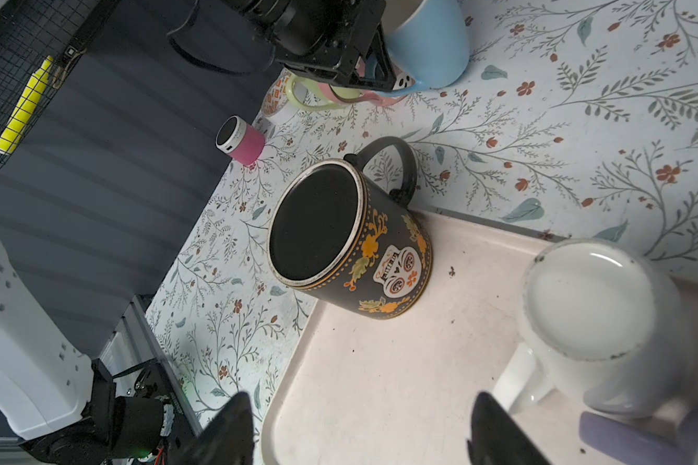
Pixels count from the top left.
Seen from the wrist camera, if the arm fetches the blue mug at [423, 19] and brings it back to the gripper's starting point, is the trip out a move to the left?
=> no
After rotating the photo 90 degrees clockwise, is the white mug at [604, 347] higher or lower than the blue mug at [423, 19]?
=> lower
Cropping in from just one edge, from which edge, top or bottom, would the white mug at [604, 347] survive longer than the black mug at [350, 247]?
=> top
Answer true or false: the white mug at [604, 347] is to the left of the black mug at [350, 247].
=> false
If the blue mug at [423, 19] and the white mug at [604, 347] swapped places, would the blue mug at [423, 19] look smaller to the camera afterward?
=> no
